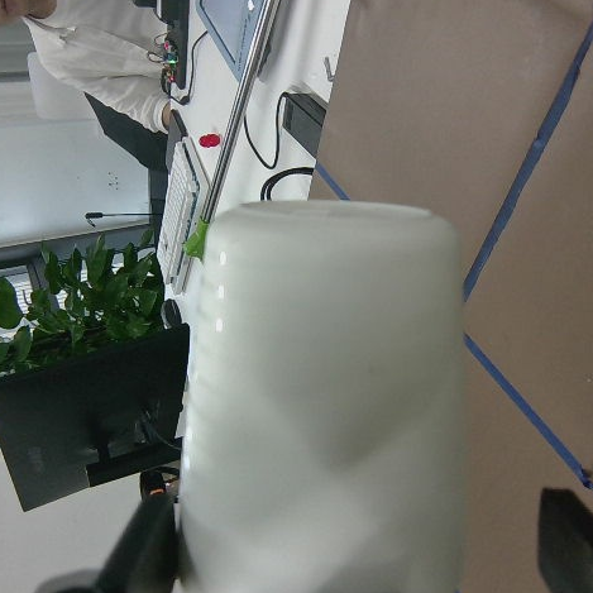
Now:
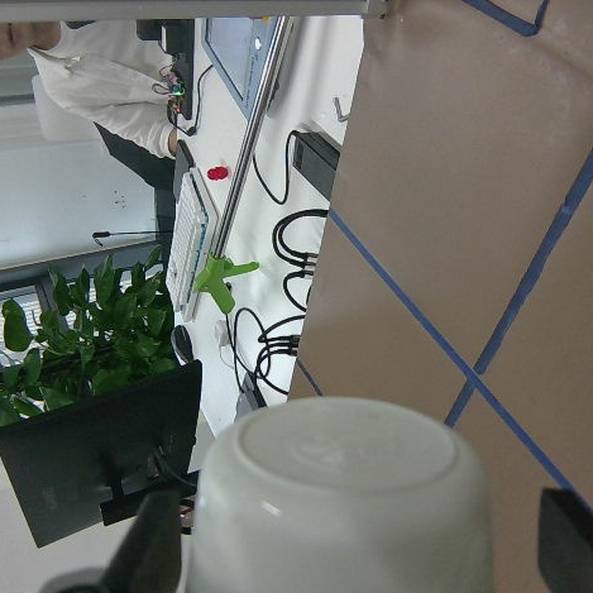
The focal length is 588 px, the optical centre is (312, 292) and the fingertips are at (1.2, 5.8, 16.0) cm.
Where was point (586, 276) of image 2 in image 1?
[555, 209]
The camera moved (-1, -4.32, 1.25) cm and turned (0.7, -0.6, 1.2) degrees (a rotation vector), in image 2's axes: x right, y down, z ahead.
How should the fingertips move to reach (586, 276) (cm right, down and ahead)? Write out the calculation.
Same point in image 1: (555, 209)
Lens distortion: small
Corrected for the turn = (555, 209) rotated by (-0.7, 0.6, -1.2) degrees = (560, 211)
Disparity in y = 211 - 276 = -65 px
Pixels from centre = 211 - 292 = -81 px
Depth = (focal length * move down - pixels from centre * move ahead) / disparity = (588 * (-4.32) - (-81) * 1.25) / (-65) = (-2540.16 - (-101.25)) / (-65) = -2438.91 / (-65) = 37.5 cm
Right of the camera = (x - centre x) * depth / focal length = (586 - 312) * 37.5 / 588 = 17.5 cm
Down from the camera = (y - centre y) * depth / focal length = (276 - 292) * 37.5 / 588 = -1.0 cm
From the fingertips = (right, down, depth) - fingertips = (17.5, -1.0, 37.5) - (1.2, 5.8, 16.0) = (16.3, -6.8, 21.5) cm
Between the fingers? no
